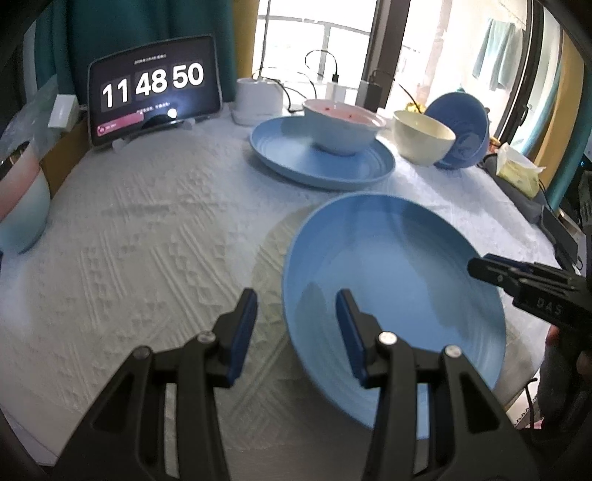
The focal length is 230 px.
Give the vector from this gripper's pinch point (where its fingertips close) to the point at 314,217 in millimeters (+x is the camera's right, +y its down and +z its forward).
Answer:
(15, -50, 31)

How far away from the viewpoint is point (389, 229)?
194 mm

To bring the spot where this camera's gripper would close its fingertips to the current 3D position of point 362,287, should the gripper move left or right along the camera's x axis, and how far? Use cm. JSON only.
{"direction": "right", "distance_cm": 5.0}

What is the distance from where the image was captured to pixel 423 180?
0.30m

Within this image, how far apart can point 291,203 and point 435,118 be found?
378 millimetres

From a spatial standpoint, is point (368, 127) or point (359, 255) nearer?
point (359, 255)

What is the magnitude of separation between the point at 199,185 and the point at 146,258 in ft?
0.33

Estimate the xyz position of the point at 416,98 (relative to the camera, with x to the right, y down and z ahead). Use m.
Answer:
(1.219, -1.402, 1.702)

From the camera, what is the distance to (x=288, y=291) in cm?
12.2

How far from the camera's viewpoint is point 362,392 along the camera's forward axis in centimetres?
10.7

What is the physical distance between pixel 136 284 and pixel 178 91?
1.092 feet

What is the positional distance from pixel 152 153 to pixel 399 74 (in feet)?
7.87

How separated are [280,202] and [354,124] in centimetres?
12.9

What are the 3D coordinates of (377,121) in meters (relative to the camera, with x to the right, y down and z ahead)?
(0.123, -0.175, 0.288)

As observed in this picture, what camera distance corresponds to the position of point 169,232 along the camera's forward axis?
18.0 centimetres

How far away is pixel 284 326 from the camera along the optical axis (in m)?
0.14

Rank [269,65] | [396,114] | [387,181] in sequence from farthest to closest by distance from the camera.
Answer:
[269,65] → [396,114] → [387,181]

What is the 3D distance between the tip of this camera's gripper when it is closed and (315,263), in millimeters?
36

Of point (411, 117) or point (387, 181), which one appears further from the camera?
point (411, 117)

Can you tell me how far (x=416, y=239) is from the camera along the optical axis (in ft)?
0.63

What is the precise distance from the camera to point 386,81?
477 mm

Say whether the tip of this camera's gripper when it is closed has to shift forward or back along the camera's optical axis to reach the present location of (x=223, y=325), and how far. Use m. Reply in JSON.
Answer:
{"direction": "back", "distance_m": 0.044}

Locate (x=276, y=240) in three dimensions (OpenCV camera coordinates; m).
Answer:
(-0.015, 0.001, 0.190)

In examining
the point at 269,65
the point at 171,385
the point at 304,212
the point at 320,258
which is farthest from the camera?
the point at 269,65

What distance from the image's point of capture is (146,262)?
157 mm

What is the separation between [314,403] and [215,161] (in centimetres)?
27.0

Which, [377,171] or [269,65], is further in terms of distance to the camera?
[269,65]
